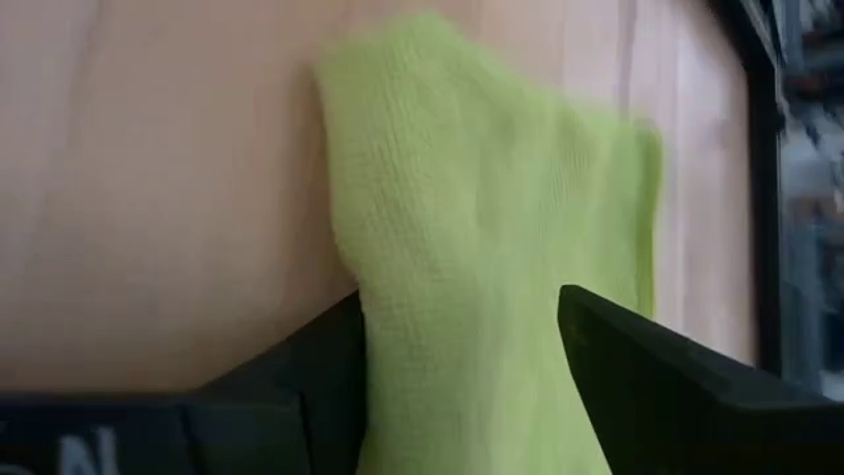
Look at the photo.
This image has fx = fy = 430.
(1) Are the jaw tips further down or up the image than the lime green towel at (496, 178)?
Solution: Down
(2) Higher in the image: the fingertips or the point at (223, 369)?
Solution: The fingertips
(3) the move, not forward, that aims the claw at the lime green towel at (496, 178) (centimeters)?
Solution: Right: 1.2 centimetres / up: 2.6 centimetres
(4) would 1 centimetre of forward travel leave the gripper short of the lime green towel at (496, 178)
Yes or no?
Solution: Yes
